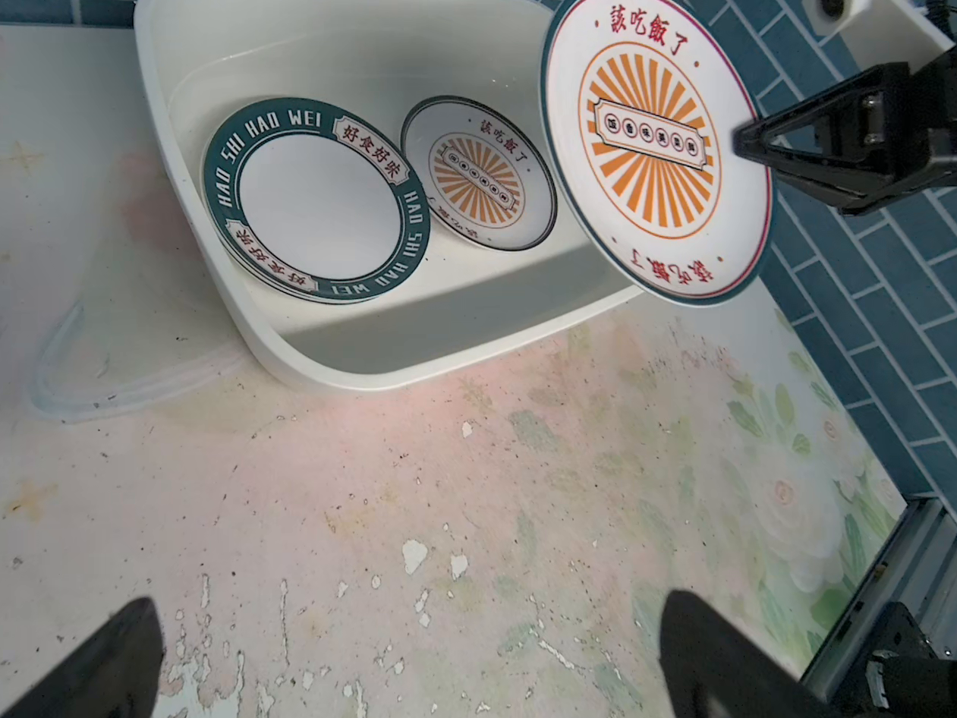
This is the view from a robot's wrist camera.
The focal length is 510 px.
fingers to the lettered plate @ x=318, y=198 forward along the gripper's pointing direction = 34 centimetres
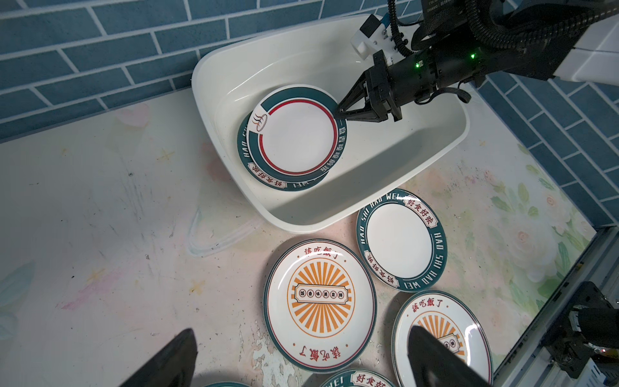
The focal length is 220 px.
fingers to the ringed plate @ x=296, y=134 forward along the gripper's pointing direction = 36 centimetres
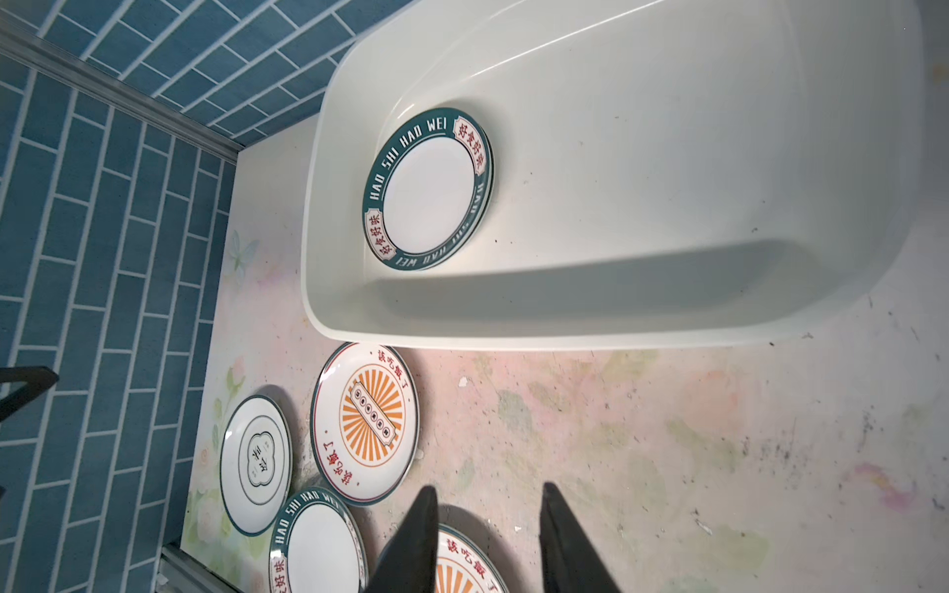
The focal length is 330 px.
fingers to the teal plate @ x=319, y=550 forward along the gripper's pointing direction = 18 centimetres
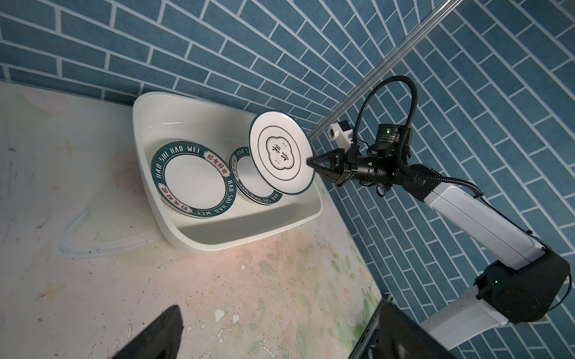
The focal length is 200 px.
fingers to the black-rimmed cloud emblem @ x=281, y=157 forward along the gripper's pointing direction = 35 centimetres
